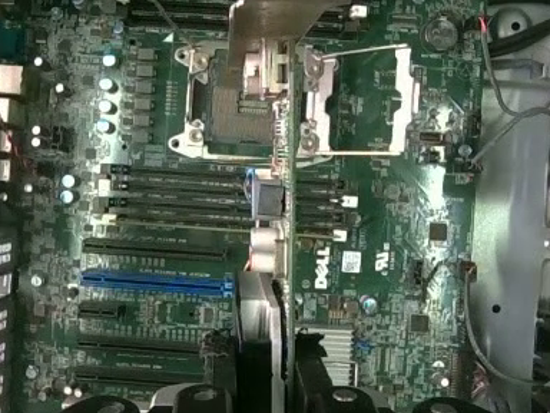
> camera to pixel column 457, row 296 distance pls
361 millimeters
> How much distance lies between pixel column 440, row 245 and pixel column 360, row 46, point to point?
134 millimeters
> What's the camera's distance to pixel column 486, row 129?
365 millimeters
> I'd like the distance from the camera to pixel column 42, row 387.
350 millimeters
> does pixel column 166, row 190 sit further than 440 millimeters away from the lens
no
